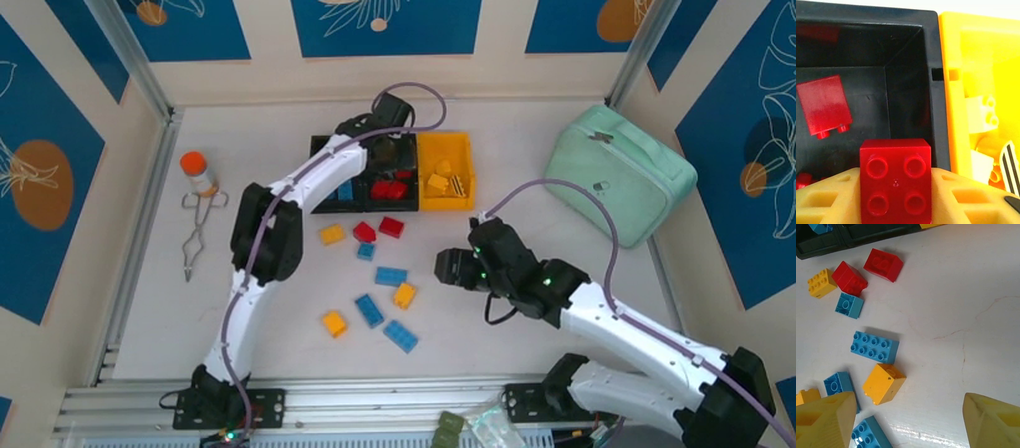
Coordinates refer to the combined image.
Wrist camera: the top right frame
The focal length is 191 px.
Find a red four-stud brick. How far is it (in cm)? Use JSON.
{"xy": [894, 178], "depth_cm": 7.9}
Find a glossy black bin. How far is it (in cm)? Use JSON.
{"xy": [834, 15], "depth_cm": 8.7}
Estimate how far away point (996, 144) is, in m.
0.17
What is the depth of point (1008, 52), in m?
0.16
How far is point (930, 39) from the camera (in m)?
0.10
